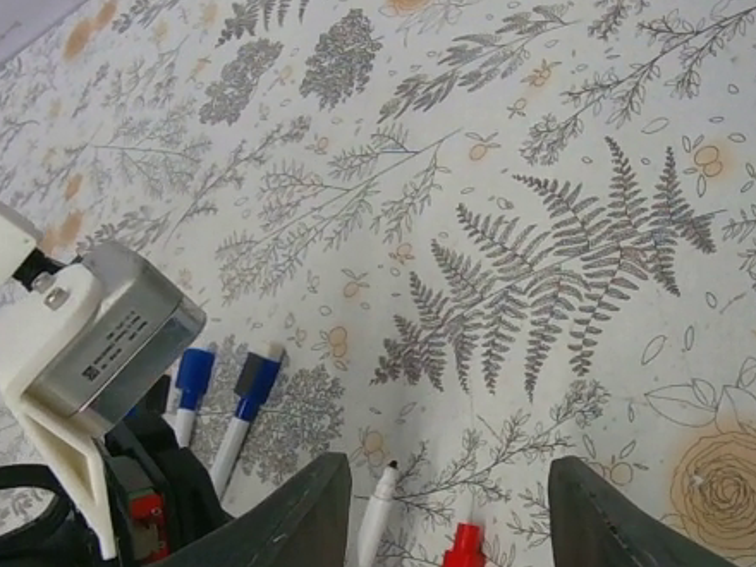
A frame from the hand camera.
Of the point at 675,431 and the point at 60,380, the point at 60,380 is higher.
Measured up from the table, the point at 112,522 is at 14 centimeters.
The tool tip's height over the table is 13 centimeters.
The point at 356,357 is 0 centimeters above the table.
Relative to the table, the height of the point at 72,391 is 16 centimeters.
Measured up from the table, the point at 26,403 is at 16 centimeters.
